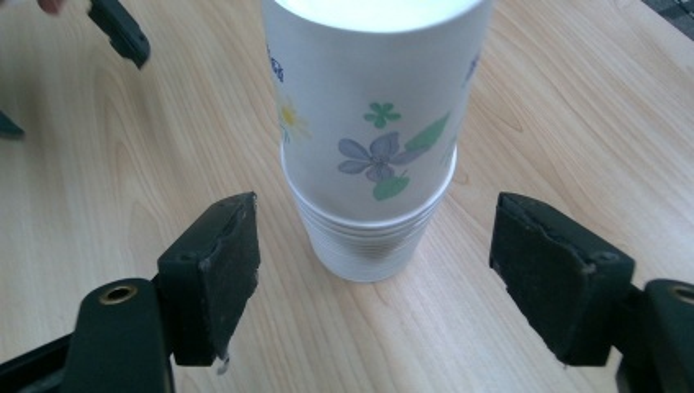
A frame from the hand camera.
Input: Please determine how far apart the point at (369, 231) and the point at (107, 136) are. Report lengths in m. Roughly is fine.
Output: 0.25 meters.
Input: In this image, is the point at (107, 136) over 0.5 meters away from the camera? Reply YES or NO.
Output: NO.
Input: How far apart, point to point, are the point at (540, 359) and the point at (380, 271), in m? Roughly is fine.
Output: 0.11 meters.
Input: Compute the depth of the point at (540, 359) in camera coordinates. Report lengths in m. Roughly is fine.
Output: 0.21 meters.
